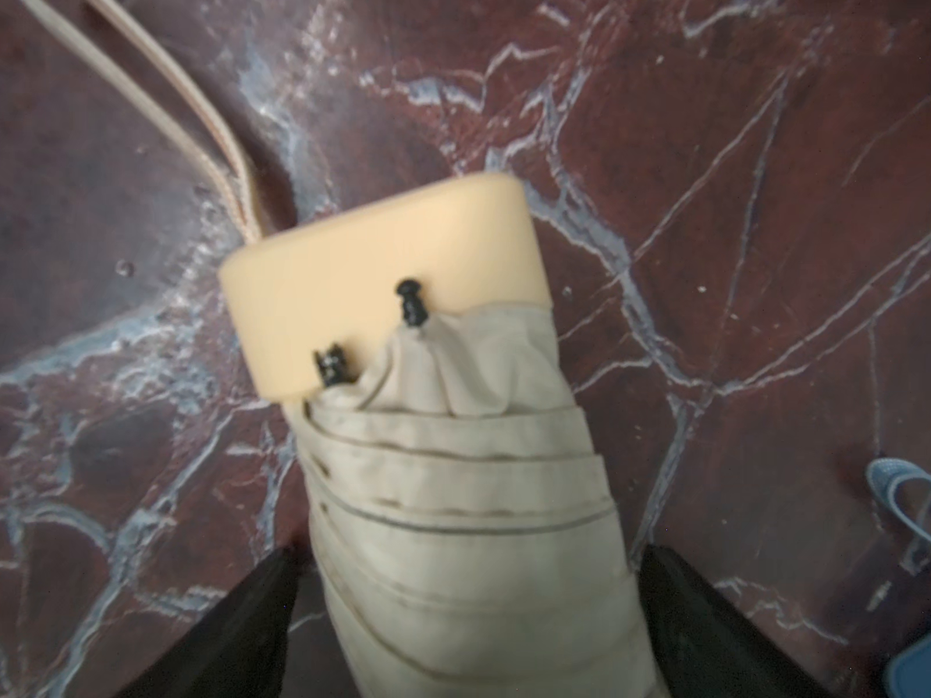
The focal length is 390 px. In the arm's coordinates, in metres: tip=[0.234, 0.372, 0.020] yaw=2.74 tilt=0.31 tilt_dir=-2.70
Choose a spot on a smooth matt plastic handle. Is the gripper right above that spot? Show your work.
Smooth matt plastic handle: at (380, 266)
Going straight down, the gripper lands at: (464, 538)
Error right in the picture: about -0.019 m
Error up in the picture: about 0.067 m
Picture right, in the arm's axes = (cos(yaw), sin(yaw)) = (cos(2.74), sin(2.74)) = (-0.920, 0.391)
Picture up, in the arm's axes = (-sin(yaw), cos(yaw)) = (-0.391, -0.920)
Move = error right * picture right + error up * picture up = -0.019 * (-0.920, 0.391) + 0.067 * (-0.391, -0.920) = (-0.009, -0.069) m
Goal = tip + move = (0.234, 0.372) + (-0.009, -0.069) = (0.225, 0.303) m
Distance to move = sqrt((-0.009)^2 + (-0.069)^2) = 0.070 m
Lined up (within 0.02 m)? 0.070 >= 0.02, so no
